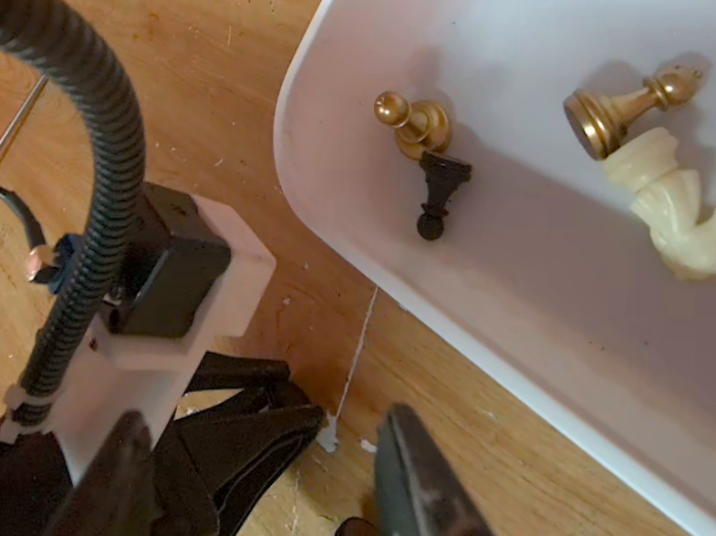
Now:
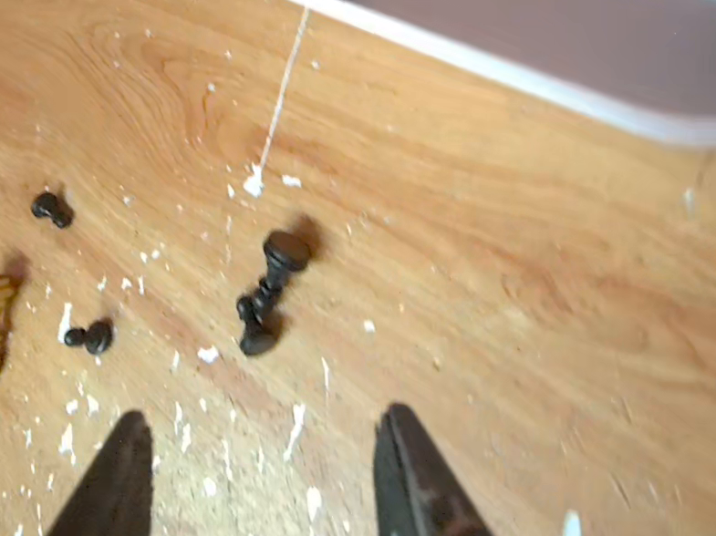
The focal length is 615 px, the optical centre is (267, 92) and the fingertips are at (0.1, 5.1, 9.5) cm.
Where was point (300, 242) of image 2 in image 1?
[376, 534]
